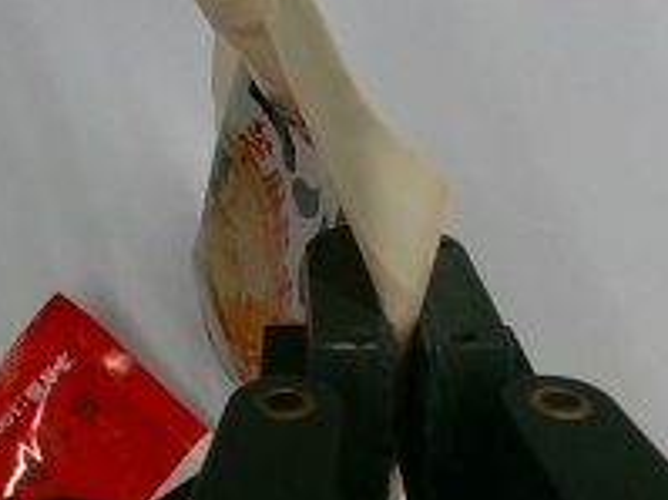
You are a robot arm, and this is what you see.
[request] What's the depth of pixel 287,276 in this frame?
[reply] Roughly 12.3 cm.
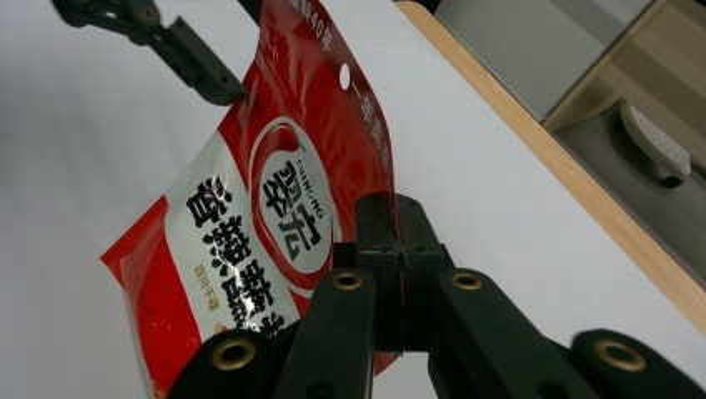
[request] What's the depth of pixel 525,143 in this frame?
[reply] Roughly 46.4 cm.
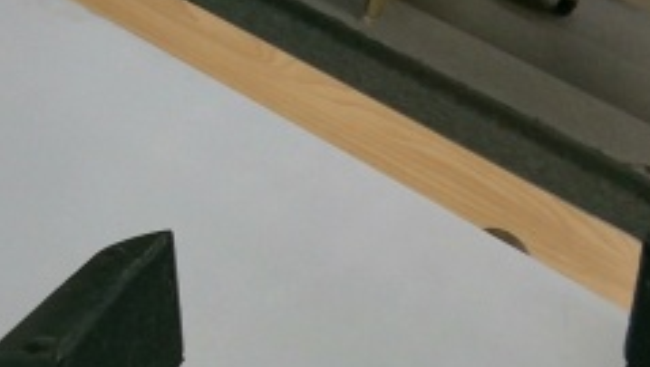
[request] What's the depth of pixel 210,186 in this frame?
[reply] Roughly 41.4 cm.
